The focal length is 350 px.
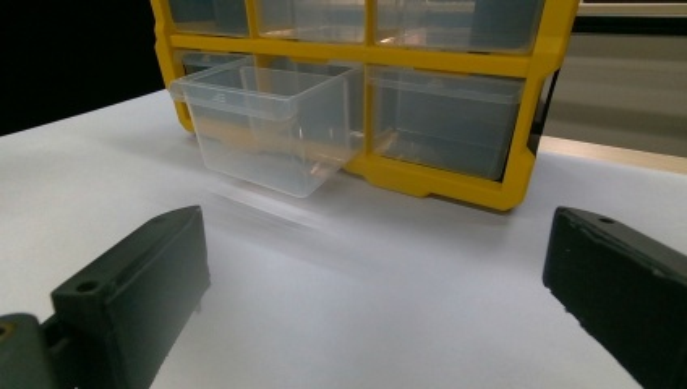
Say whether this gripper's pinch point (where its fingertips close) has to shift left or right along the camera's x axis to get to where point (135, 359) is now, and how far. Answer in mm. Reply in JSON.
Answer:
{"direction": "left", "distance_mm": 47}

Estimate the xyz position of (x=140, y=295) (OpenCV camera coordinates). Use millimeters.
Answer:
(-37, 19, 64)

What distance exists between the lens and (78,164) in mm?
391

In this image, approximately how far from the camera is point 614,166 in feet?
1.120

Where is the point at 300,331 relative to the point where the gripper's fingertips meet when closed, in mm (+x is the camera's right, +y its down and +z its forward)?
(-33, 72, 88)

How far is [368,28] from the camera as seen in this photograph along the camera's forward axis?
27.4 centimetres

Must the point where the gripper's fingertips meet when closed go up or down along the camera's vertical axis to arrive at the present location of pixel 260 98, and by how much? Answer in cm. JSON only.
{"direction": "up", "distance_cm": 7.1}

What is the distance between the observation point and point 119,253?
0.221ft

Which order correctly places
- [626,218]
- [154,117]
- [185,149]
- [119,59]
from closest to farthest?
[626,218], [185,149], [154,117], [119,59]

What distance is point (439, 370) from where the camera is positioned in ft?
0.584

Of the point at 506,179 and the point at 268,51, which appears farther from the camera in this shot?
the point at 268,51

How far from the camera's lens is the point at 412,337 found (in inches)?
7.64

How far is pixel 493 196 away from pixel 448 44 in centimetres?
12.1

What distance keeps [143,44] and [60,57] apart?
199mm

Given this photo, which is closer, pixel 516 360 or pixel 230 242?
pixel 516 360

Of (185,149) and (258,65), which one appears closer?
(258,65)

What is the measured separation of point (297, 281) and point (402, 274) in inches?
2.75

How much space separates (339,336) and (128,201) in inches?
9.53

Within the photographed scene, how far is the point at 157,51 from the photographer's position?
0.398 m

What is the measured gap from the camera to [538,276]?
228 mm

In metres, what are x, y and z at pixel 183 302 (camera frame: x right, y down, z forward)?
(-0.036, 0.024, 0.079)

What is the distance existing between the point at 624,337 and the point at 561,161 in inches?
13.17

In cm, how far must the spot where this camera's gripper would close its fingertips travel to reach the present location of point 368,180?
22.5

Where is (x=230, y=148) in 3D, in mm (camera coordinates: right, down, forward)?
(-90, -37, 282)

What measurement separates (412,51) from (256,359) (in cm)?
23.0

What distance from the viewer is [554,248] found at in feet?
0.279

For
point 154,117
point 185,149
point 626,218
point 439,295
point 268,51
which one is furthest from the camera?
point 154,117
